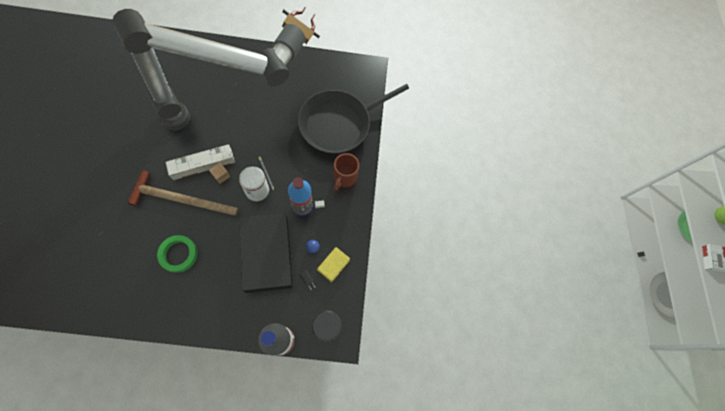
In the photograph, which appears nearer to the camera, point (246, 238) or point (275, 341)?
point (275, 341)

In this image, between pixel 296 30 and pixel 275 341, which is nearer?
pixel 275 341

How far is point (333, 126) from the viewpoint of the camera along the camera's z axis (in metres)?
1.446

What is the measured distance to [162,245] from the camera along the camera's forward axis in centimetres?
124.9

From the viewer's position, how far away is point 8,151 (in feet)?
4.358

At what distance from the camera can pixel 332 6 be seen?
254.2cm

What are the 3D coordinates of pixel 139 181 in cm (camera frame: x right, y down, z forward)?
(-69.2, -7.6, 130.4)

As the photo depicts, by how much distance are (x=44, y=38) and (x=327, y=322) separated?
1.395m

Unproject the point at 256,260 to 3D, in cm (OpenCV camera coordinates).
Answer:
(-30.7, 16.0, 121.9)

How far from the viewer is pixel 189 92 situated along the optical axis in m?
1.447

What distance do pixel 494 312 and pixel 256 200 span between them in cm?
130.7

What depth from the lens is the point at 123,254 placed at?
1254mm

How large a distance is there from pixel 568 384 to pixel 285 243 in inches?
60.87

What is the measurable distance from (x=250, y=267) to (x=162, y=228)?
1.061 feet

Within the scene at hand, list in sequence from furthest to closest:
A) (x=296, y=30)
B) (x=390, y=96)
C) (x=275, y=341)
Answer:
(x=390, y=96) > (x=296, y=30) > (x=275, y=341)

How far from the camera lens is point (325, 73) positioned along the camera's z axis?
59.74 inches

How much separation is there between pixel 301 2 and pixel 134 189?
1.741 m

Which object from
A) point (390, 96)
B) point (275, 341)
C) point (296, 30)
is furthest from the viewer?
point (390, 96)

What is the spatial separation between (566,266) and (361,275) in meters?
1.335

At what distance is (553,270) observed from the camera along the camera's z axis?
2115 mm

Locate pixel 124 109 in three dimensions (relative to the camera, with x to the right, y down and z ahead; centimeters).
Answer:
(-79.9, -32.3, 140.8)

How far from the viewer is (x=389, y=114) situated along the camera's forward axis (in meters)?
2.331
